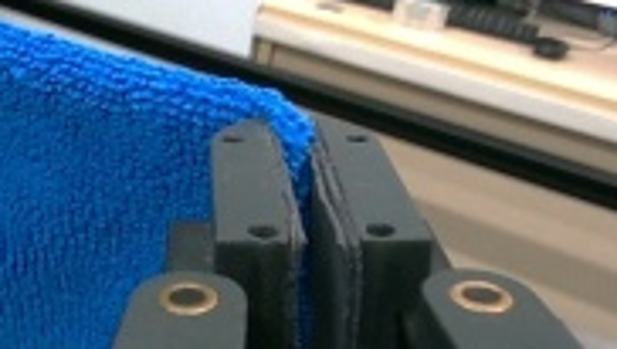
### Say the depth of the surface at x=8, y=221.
about 0.143 m

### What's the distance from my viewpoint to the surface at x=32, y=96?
about 0.133 m

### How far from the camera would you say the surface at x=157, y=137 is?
about 0.120 m

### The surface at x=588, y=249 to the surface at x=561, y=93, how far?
about 0.275 m

